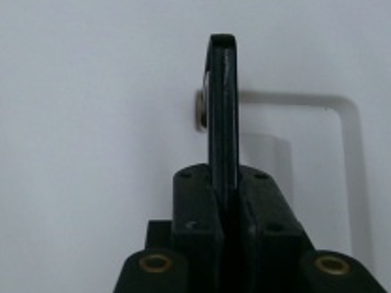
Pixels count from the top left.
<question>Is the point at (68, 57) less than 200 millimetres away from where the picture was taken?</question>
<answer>yes</answer>
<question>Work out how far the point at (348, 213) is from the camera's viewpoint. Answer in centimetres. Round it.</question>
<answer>14 centimetres</answer>
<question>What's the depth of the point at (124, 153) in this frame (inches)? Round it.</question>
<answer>5 inches</answer>
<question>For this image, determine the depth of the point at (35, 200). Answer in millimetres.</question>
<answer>116 millimetres</answer>
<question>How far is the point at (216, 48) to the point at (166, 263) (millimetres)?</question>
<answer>62 millimetres</answer>
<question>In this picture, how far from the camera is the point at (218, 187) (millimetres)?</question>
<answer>95 millimetres</answer>
